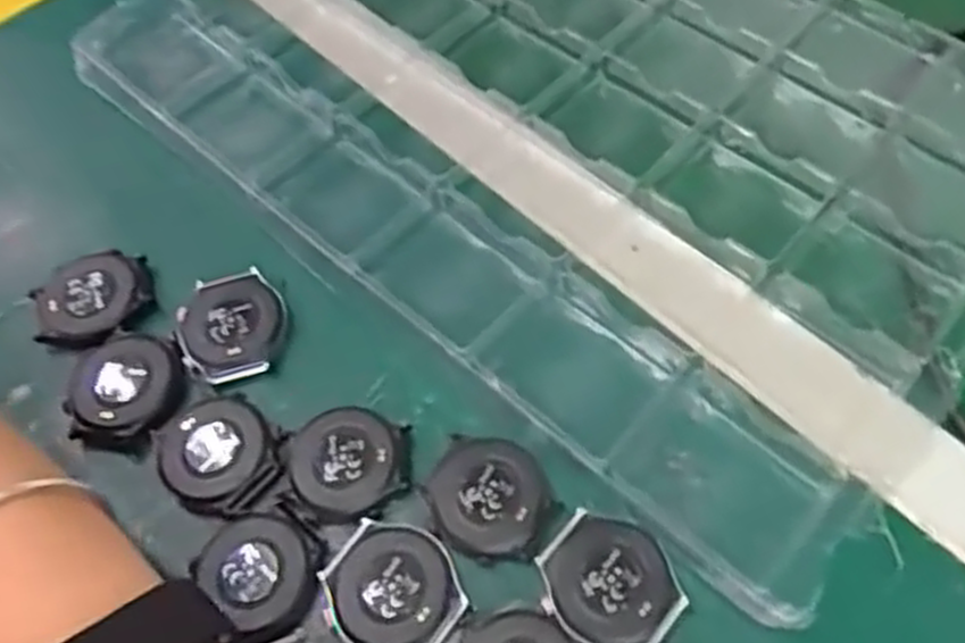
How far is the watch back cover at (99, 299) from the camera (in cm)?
40.6
